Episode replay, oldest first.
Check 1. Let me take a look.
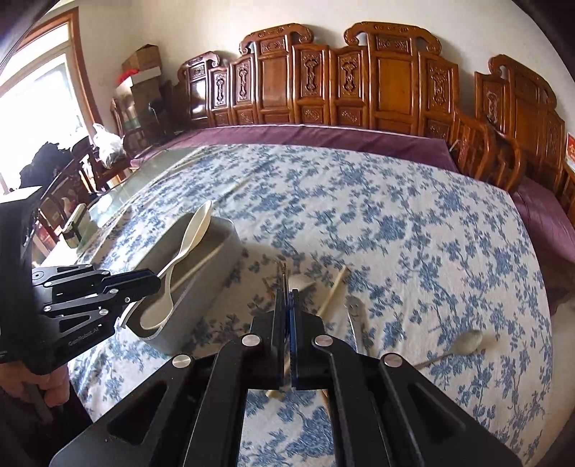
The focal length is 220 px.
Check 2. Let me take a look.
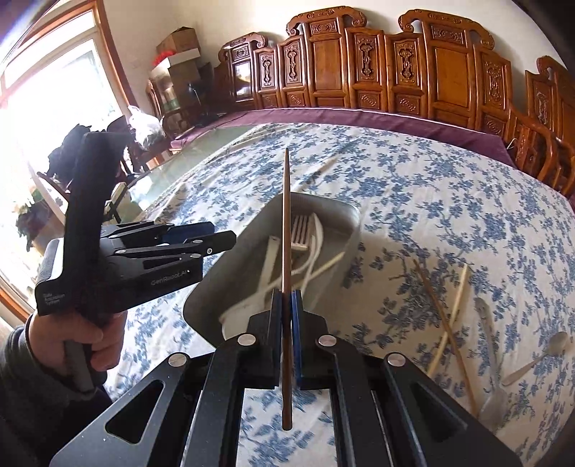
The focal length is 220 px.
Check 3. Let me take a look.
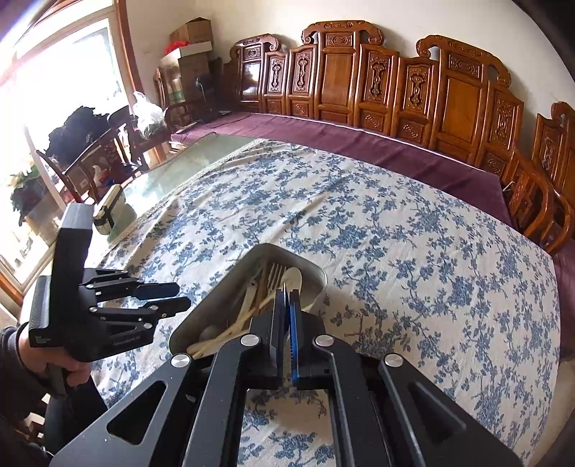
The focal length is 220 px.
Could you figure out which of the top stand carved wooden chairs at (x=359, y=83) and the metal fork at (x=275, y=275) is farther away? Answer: The top stand carved wooden chairs.
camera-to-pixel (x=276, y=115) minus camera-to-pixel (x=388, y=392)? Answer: 125.2 centimetres.
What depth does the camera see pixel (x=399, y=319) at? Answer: 27.3 centimetres.
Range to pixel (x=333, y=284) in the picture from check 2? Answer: 21.2 centimetres.
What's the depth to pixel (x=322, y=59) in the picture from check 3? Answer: 96.4 centimetres.
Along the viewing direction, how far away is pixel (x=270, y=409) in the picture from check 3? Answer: 21.3 centimetres.
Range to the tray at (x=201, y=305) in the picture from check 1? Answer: 26.4 centimetres.
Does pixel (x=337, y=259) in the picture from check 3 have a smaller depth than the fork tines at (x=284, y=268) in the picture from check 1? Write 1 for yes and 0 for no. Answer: 0
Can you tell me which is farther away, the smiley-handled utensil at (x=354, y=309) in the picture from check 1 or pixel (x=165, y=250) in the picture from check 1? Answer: Pixel (x=165, y=250) in the picture from check 1.
